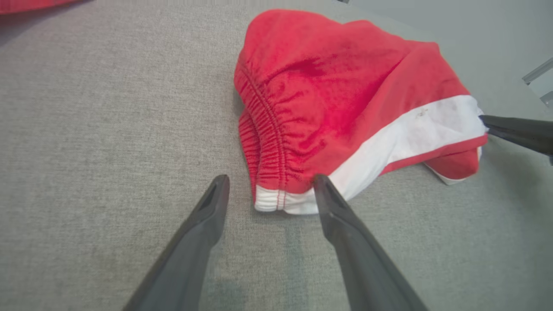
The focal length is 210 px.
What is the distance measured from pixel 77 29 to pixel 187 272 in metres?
0.212

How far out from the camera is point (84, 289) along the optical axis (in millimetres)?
98

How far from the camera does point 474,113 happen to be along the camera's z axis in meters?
0.169

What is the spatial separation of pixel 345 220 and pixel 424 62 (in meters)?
0.151

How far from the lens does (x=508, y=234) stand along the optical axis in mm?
190

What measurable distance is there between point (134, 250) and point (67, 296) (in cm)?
3.3

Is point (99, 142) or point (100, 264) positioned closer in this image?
point (100, 264)

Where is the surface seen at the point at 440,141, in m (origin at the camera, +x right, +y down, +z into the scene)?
(0.131, -0.007, 0.164)

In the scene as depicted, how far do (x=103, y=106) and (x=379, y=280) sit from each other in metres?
0.175

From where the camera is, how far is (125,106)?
0.465 ft

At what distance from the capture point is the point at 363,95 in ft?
0.457

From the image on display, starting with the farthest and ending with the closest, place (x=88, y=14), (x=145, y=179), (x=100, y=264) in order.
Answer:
(x=88, y=14) → (x=145, y=179) → (x=100, y=264)

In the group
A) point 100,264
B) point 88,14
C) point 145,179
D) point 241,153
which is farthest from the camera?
point 88,14

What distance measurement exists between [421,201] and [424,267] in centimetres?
5.0

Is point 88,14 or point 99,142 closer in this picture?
point 99,142

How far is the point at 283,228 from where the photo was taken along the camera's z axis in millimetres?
135

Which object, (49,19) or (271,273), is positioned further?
(49,19)

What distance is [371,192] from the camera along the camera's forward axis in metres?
0.163

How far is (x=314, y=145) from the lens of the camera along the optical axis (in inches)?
4.46

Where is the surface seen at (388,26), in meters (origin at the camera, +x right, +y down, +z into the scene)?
(0.179, -0.194, 0.326)

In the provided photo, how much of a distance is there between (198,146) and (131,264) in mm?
74

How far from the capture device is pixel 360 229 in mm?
71

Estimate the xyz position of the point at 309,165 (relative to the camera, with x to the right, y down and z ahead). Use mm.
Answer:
(18, 7, 111)
